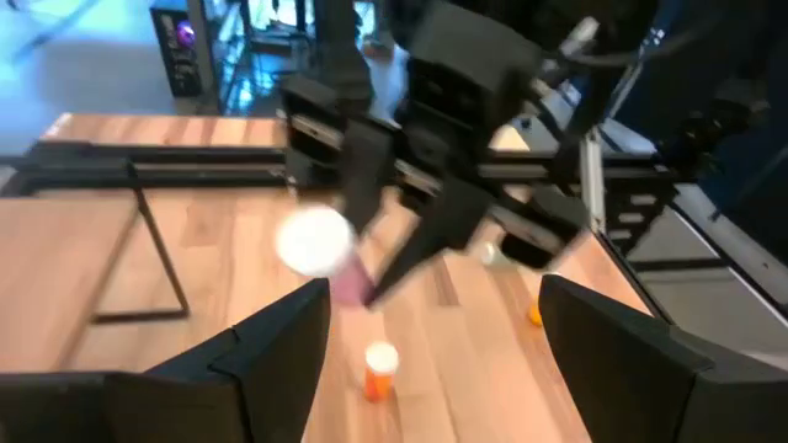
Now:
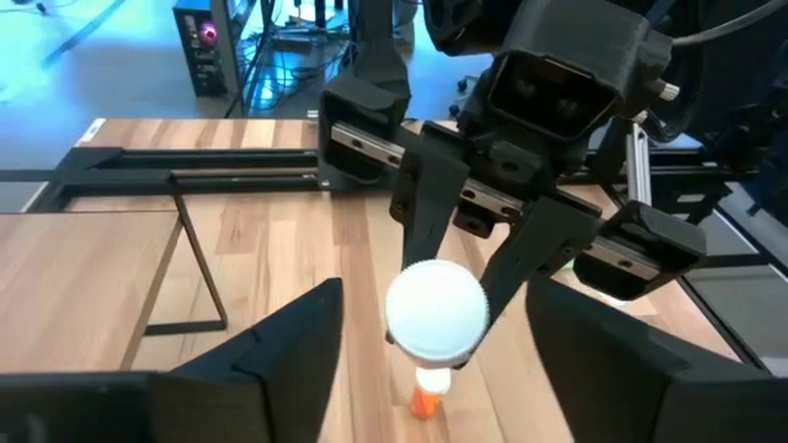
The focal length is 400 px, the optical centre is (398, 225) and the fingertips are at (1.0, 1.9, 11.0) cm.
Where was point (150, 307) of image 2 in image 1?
[100, 296]
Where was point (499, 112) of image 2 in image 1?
[420, 105]
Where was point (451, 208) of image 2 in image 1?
[379, 185]
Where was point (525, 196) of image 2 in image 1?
[443, 177]
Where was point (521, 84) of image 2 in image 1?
[432, 84]
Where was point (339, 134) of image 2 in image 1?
[298, 124]
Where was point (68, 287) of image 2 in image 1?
[19, 270]
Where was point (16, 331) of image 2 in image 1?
out of view
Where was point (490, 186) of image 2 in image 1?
[420, 169]
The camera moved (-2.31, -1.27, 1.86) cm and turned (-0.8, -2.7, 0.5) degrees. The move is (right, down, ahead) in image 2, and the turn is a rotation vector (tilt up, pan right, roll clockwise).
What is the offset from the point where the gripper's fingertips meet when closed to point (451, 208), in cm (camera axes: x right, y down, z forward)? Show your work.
Same point in image 1: (379, 185)
Lens distortion: small
Corrected for the turn = (379, 185) rotated by (0.8, 2.7, -0.5) degrees = (397, 179)
Shift in x = 397 - 451 = -54 px
Pixels from centre = 397 - 398 = -1 px
Depth = (focal length * move right - pixels from centre * move ahead) / shift = (400 * (-2.31) - (-1) * 1.86) / (-54) = (-924 - (-1.86)) / (-54) = -922.14 / (-54) = 17.1 cm
Right of the camera = (x - centre x) * depth / focal length = (451 - 398) * 17.1 / 400 = 2.3 cm
Down from the camera = (y - centre y) * depth / focal length = (208 - 225) * 17.1 / 400 = -0.7 cm
From the fingertips = (right, down, depth) - fingertips = (2.3, -0.7, 17.1) - (1.0, 1.9, 11.0) = (1.3, -2.6, 6.1) cm
Is that point where the fingertips would close? no
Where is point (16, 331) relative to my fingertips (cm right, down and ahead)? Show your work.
Same point in image 1: out of view, so can't triangulate
Estimated depth ≈ 20.4 cm
Right of the camera ≈ -19.7 cm
Down from the camera ≈ 5.5 cm
From the fingertips = (right, down, depth) - fingertips = (-19.7, 5.5, 20.4) - (1.0, 1.9, 11.0) = (-20.7, 3.6, 9.4) cm
Is that point where the fingertips would close? no
